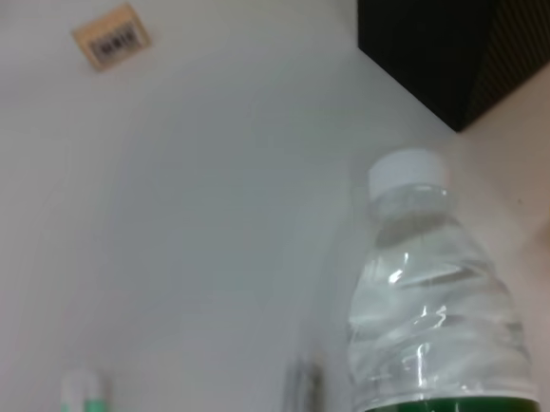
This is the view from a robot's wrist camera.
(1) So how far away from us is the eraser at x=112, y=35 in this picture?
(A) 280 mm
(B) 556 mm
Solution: (A)
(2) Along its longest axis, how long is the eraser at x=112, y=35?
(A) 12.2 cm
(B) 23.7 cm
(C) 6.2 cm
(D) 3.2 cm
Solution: (D)
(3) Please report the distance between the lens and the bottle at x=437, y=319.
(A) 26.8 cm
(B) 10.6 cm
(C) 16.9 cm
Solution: (C)
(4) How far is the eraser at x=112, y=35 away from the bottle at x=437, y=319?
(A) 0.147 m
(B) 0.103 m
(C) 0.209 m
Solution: (C)
